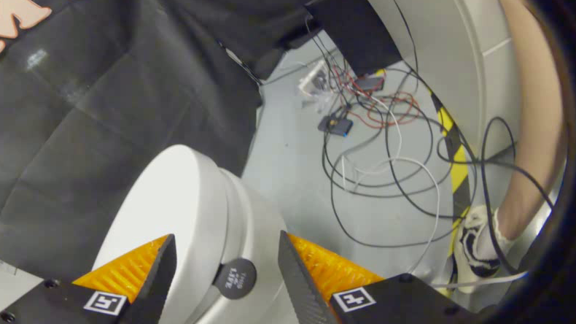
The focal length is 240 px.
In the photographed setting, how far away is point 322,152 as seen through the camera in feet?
2.165

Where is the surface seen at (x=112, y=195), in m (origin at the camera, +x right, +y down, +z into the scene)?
(-0.491, 0.121, 0.544)

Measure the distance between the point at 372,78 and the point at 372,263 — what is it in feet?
1.853

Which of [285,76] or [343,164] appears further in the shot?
[285,76]

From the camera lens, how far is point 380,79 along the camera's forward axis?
62.7cm

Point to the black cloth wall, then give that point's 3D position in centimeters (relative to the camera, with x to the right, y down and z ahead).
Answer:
[109,93], at (-54.5, -24.6, 55.9)

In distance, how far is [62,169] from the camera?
0.426m

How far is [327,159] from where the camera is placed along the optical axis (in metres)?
0.635

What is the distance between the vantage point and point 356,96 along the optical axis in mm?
674

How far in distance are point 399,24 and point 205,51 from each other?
79.5cm

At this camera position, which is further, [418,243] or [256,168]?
[256,168]

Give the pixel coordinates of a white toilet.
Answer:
[262,312]

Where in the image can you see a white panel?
(415,6)

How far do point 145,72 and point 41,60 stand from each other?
1.271 ft

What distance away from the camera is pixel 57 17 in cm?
34.6

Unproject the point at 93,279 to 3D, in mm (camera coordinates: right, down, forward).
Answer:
(-77, 61, 64)

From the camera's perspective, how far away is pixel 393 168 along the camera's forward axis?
1.599ft

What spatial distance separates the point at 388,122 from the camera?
55.2 cm

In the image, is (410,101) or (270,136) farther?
(270,136)

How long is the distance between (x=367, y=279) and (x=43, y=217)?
716mm
